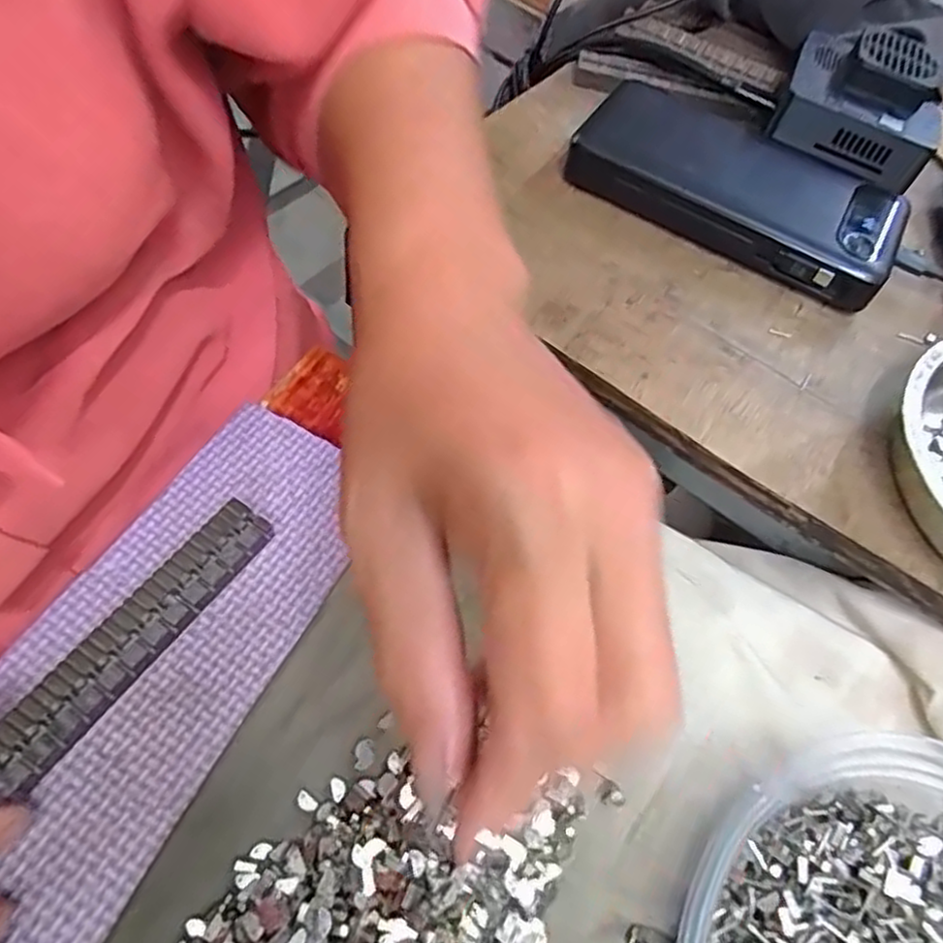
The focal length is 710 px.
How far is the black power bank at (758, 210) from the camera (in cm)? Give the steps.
Opposite edges: (585, 121), (893, 267)
Real span ≈ 16.0 cm
Apparent span = √((893 − 585)² + (267 − 121)²) = 341 px
Distance = focal length × real span ÷ apparent span = 710 × 16.0 ÷ 341 = 33.3 cm
